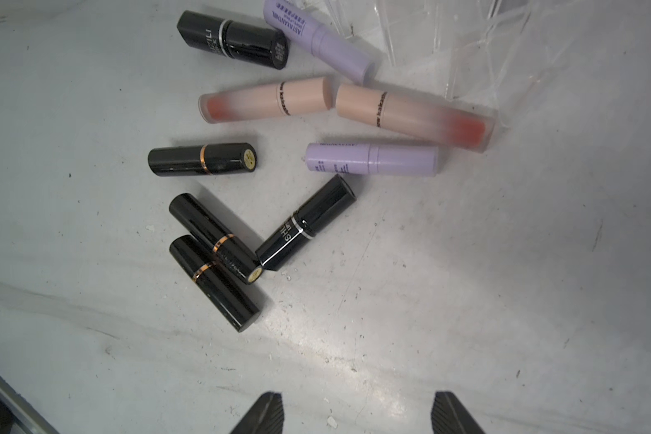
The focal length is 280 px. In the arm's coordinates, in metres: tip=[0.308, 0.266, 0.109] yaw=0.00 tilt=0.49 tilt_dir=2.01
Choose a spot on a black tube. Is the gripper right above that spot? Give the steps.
Black tube: pixel (236, 40)
Where the gripper would land: (388, 326)
Gap right in the picture ~ -0.098 m
Gap up in the picture ~ 0.175 m
Picture right, in the arm's axes = (cos(yaw), sin(yaw)) = (cos(0.00), sin(0.00)) = (1.000, 0.000)
Picture up, in the arm's axes = (-sin(yaw), cos(yaw)) = (0.000, 1.000)
Move = gap right * picture right + gap up * picture up = -0.098 * (1.000, 0.000) + 0.175 * (0.000, 1.000) = (-0.098, 0.175) m
New position = tip + move = (0.308, 0.266) + (-0.098, 0.175) = (0.210, 0.441) m
Length of the move = sqrt((-0.098)**2 + 0.175**2) = 0.201 m
Lined up (within 0.02 m)? 0.201 >= 0.02, so no
